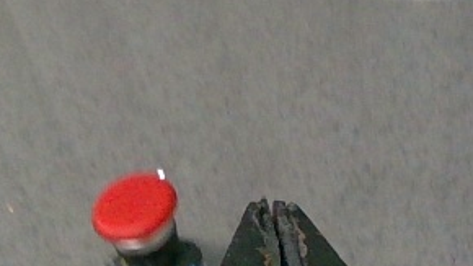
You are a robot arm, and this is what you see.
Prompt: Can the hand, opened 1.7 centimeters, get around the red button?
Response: No.

